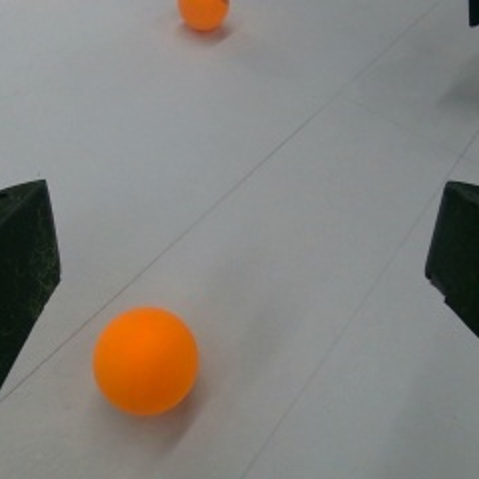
The orange ball is roughly 4 centimetres across.
The z-distance from the camera to the orange ball is 15 centimetres.
